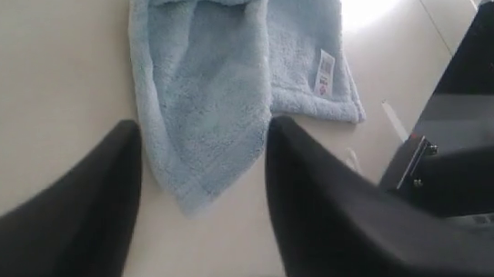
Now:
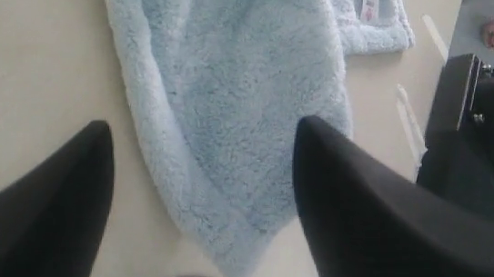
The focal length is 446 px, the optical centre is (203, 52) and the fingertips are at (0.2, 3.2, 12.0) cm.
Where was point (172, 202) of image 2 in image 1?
[155, 163]
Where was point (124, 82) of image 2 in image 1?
[135, 92]
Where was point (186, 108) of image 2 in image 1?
[171, 116]
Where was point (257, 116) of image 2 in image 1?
[213, 125]
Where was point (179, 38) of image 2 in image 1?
[171, 75]
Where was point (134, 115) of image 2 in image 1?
[138, 111]
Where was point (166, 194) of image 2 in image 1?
[151, 159]
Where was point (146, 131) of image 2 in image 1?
[144, 121]
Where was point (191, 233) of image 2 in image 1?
[164, 182]
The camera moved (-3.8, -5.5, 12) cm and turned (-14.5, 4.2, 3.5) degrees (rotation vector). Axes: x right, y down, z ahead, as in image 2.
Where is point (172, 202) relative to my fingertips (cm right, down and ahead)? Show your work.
Match in image 1: (155, 163)
Lens distortion: small
With the camera's turn undone = (155, 163) rotated by (14.5, -4.2, -3.5) degrees = (127, 52)
Shift in y = 52 - 202 = -150 px
Pixels from centre = 52 - 52 = 0 px
Depth = (focal length * move down - pixels from centre * move ahead) / shift = (446 * (-5.5) - 0 * 12) / (-150) = (-2453 - 0) / (-150) = -2453 / (-150) = 16.4 cm
Right of the camera = (x - centre x) * depth / focal length = (172 - 203) * 16.4 / 446 = -1.1 cm
Down from the camera = (y - centre y) * depth / focal length = (202 - 52) * 16.4 / 446 = 5.5 cm
Offset = (right, down, depth) - fingertips = (-1.1, 5.5, 16.4) - (0.2, 3.2, 12.0) = (-1.3, 2.3, 4.4) cm
Between the fingers? no
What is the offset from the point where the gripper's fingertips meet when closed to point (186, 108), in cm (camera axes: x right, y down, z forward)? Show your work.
Match in image 1: (171, 116)
Lens distortion: small
With the camera's turn undone = (171, 116) rotated by (14.5, -4.2, -3.5) degrees = (139, 5)
Shift in y = 5 - 108 = -103 px
Pixels from centre = 5 - 52 = -47 px
Depth = (focal length * move down - pixels from centre * move ahead) / shift = (446 * (-5.5) - (-47) * 12) / (-103) = (-2453 - (-564)) / (-103) = -1889 / (-103) = 18.3 cm
Right of the camera = (x - centre x) * depth / focal length = (186 - 203) * 18.3 / 446 = -0.7 cm
Down from the camera = (y - centre y) * depth / focal length = (108 - 52) * 18.3 / 446 = 2.3 cm
Offset = (right, down, depth) - fingertips = (-0.7, 2.3, 18.3) - (0.2, 3.2, 12.0) = (-0.9, -0.9, 6.3) cm
Between the fingers? no
